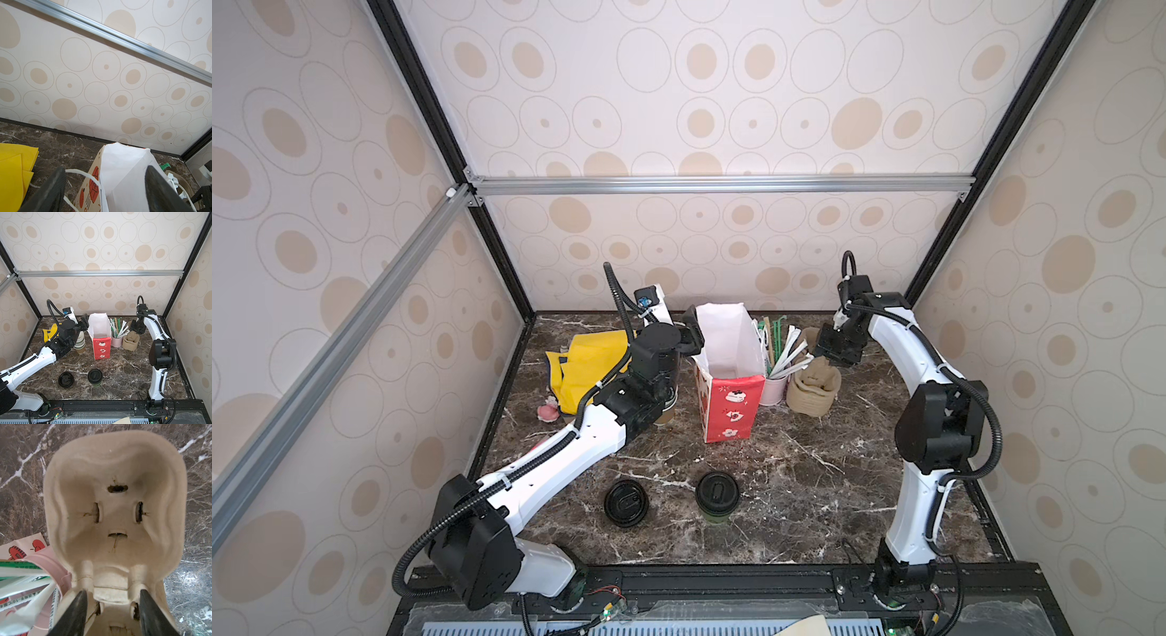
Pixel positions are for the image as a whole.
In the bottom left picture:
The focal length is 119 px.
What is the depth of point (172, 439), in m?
0.17
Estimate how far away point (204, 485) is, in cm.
17.3
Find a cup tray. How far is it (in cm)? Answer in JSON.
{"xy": [114, 497], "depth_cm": 12.5}
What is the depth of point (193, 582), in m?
0.21
